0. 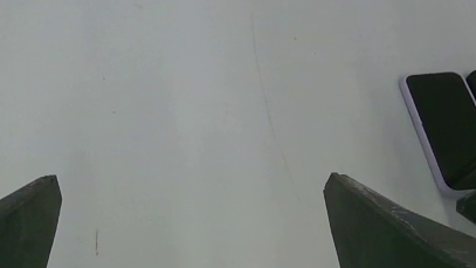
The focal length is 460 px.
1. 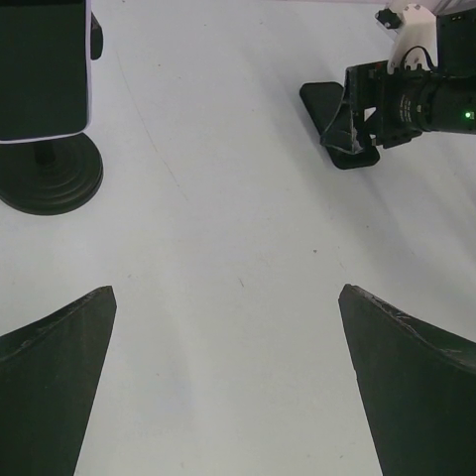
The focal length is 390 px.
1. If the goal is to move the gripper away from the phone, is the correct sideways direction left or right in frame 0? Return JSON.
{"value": "left"}
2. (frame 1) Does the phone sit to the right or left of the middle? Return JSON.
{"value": "left"}
